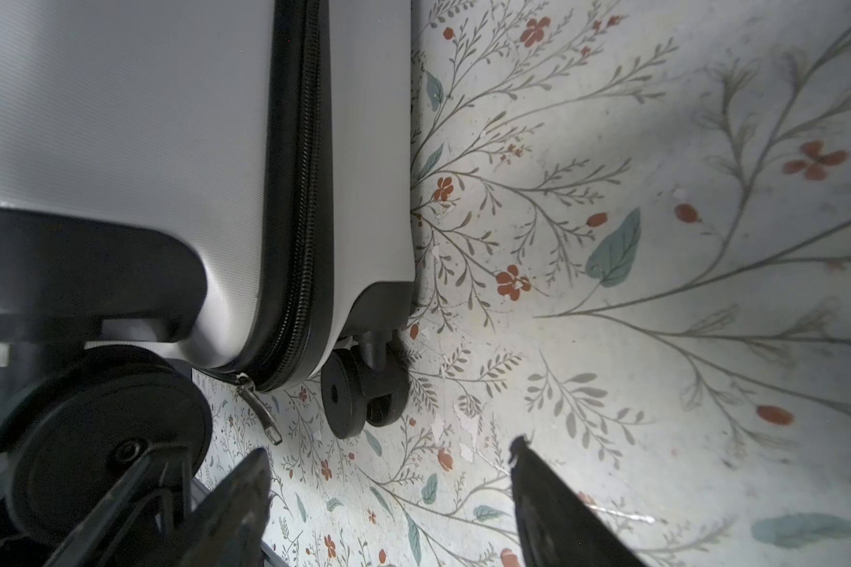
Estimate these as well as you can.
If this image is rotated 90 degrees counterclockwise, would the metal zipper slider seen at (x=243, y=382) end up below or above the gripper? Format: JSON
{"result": "below"}
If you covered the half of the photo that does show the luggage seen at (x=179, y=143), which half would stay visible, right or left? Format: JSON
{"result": "right"}
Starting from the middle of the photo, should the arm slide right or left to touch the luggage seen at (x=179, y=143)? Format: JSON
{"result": "left"}
